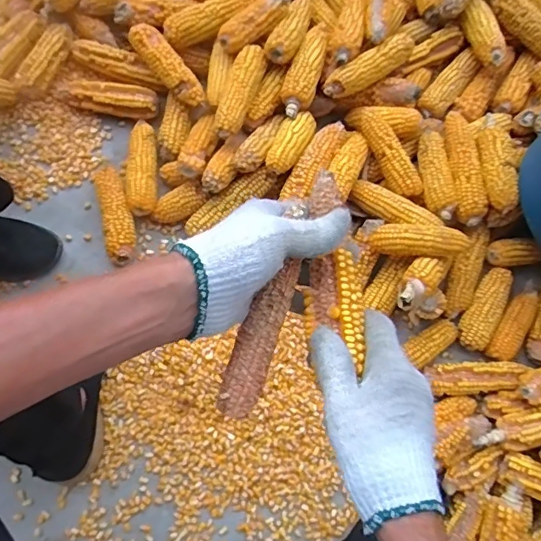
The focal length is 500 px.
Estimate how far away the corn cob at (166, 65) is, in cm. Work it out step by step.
Opposite edges: (135, 24), (203, 106)
True span ~ 17.2 cm
Span in pixels = sqrt((203 - 135)**2 + (106 - 24)**2) = 107 px
Depth = focal length * true span / span in pixels = 500 * 17.2 / 107 = 80.4 cm
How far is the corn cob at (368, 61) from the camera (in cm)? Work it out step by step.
Opposite edges: (324, 94), (413, 41)
True span ~ 16.6 cm
Span in pixels = sqrt((413 - 324)**2 + (94 - 41)**2) = 104 px
Depth = focal length * true span / span in pixels = 500 * 16.6 / 104 = 79.8 cm
